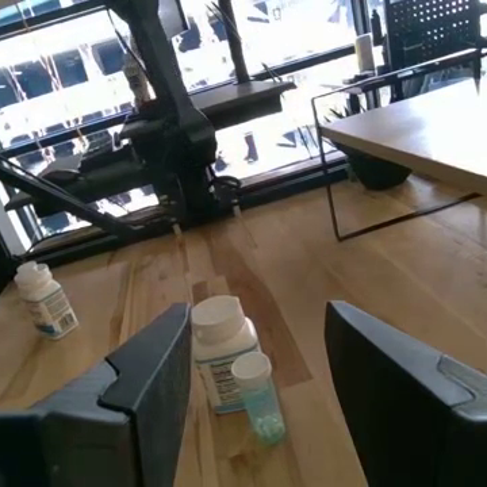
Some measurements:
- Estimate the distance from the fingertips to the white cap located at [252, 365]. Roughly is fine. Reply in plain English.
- The gap is 19 cm.
